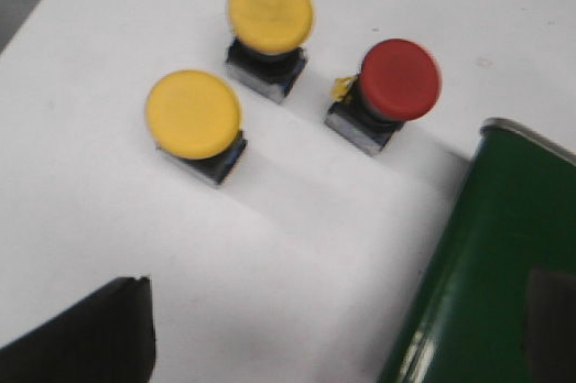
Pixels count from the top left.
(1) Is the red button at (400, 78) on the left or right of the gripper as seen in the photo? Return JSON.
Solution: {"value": "right"}
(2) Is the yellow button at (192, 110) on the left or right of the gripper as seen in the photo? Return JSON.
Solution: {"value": "left"}
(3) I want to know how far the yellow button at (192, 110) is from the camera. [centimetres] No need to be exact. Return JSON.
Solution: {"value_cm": 22}
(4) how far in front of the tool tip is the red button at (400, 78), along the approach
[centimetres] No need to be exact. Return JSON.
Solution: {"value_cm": 15}
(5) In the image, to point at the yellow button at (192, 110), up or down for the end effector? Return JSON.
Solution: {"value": "up"}
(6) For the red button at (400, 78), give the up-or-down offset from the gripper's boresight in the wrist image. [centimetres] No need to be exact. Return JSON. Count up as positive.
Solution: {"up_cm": 3}
